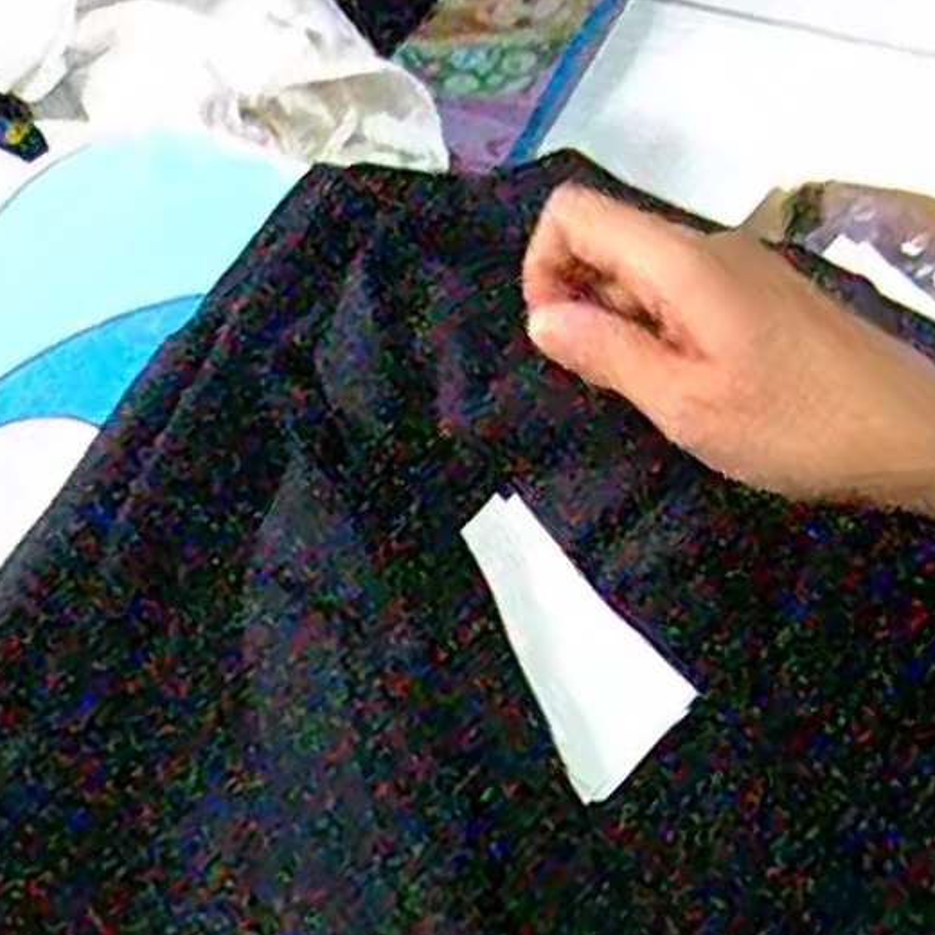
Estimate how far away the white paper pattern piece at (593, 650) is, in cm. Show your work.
Edges: (462, 528), (658, 744)
True size ≈ 8.9 cm
Apparent size = √((658 - 462)² + (744 - 528)²) = 292 px
Focal length ≈ 1270 px
Distance from the camera = focal length · true size / apparent size = 1270 · 8.9 / 292 = 38.7 cm
